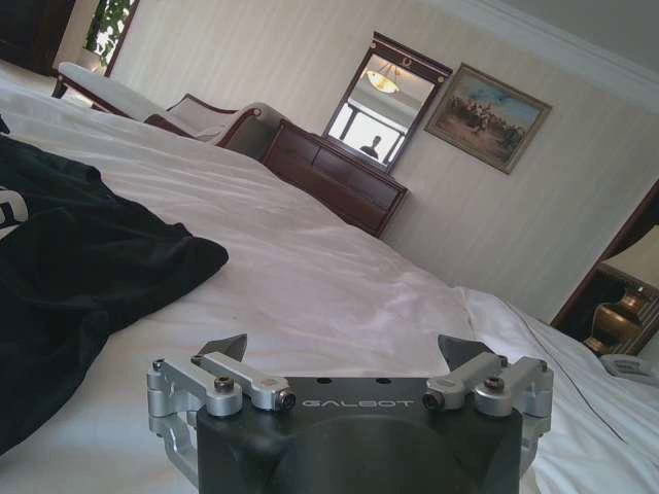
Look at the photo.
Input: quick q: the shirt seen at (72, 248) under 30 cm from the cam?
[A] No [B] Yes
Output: [A] No
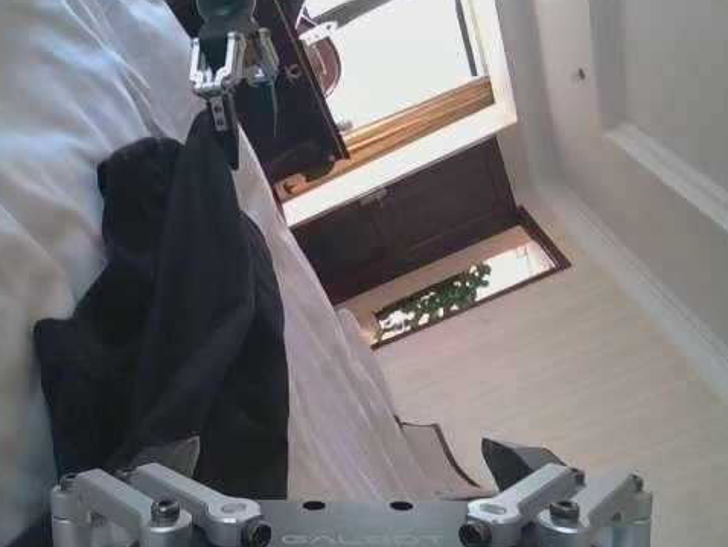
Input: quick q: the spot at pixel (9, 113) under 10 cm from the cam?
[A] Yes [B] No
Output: [B] No
